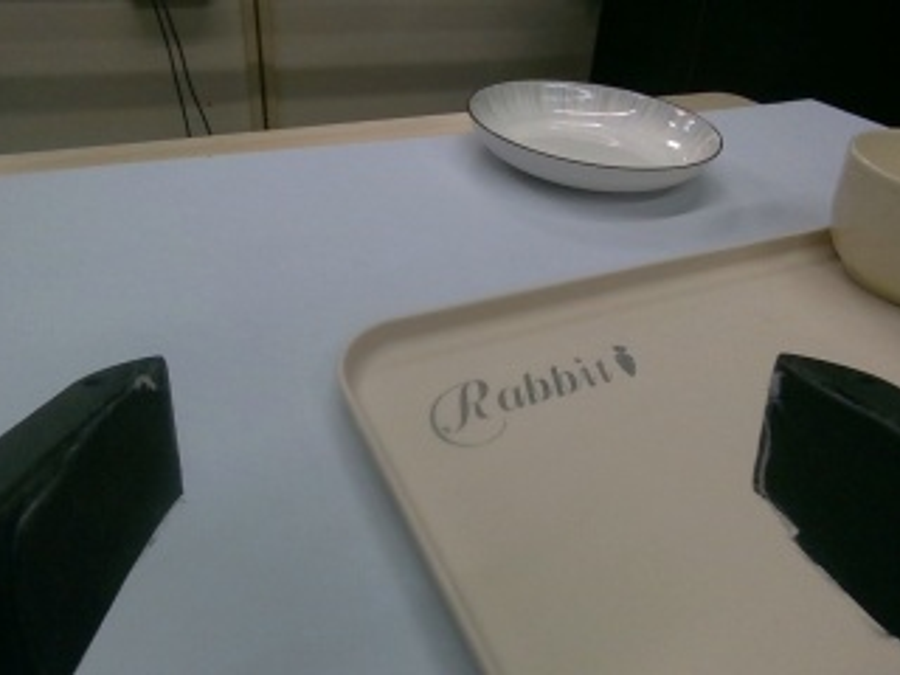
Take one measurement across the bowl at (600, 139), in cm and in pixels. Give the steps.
True span ~ 16.8 cm
Opposite edges: (477, 124), (717, 151)
Span in pixels = sqrt((717 - 477)**2 + (151 - 124)**2) = 242 px
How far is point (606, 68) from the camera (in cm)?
144.5
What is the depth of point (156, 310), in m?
0.29
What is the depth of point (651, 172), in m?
0.38
